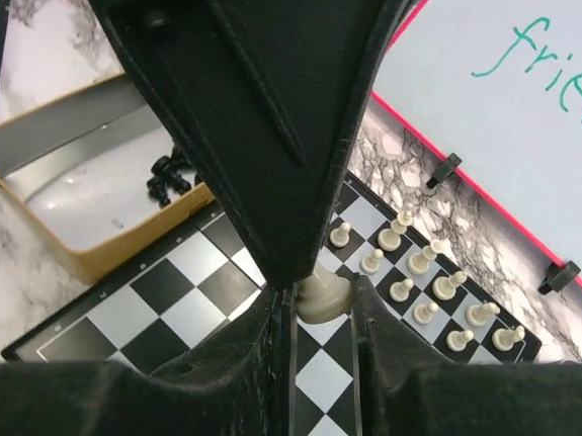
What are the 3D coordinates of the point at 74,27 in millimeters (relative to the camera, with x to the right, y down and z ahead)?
(-204, -180, 443)

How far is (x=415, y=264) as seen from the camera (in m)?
0.359

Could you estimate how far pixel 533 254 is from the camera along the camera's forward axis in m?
0.422

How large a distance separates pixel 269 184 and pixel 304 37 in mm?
37

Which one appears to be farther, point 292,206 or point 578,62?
point 578,62

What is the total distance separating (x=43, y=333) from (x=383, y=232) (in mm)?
252

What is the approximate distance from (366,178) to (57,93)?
0.283 meters

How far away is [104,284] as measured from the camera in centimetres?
31.1

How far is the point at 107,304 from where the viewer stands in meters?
0.304

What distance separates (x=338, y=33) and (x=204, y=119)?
3.8cm

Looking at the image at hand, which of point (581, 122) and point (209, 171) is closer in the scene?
point (209, 171)

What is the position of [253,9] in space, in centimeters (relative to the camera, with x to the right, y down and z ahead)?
(-0.8, -4.7, 10.2)

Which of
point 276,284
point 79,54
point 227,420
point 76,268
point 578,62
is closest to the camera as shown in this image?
point 227,420

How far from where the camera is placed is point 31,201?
1.135 ft

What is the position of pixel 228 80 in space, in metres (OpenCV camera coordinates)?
(-0.015, -0.033, 0.108)

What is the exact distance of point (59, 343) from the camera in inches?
11.31

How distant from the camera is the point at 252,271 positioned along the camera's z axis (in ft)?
1.101

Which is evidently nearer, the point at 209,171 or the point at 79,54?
the point at 209,171

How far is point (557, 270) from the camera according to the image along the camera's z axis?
0.386 m

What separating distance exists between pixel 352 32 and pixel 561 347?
39.3 centimetres

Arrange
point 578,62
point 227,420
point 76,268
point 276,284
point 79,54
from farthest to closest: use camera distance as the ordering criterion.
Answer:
1. point 79,54
2. point 578,62
3. point 76,268
4. point 276,284
5. point 227,420

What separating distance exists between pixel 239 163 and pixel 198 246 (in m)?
0.233

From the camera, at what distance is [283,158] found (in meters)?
0.113
